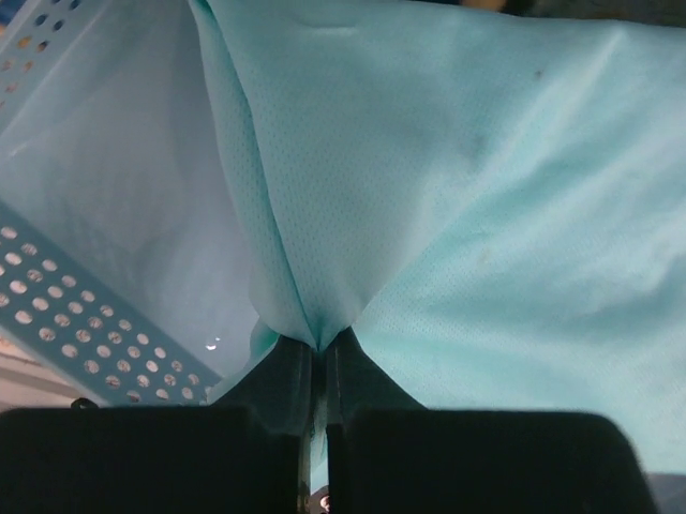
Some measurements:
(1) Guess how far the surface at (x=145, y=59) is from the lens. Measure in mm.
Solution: It's about 274mm away.
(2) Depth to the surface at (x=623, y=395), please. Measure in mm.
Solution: That's 217mm.
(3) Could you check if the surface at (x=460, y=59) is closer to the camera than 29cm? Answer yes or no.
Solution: yes
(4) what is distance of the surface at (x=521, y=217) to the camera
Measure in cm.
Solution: Around 19.5cm.
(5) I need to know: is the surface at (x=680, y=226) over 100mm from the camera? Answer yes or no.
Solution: yes
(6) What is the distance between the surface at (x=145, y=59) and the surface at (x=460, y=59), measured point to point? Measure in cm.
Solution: About 19.4cm, straight-line.
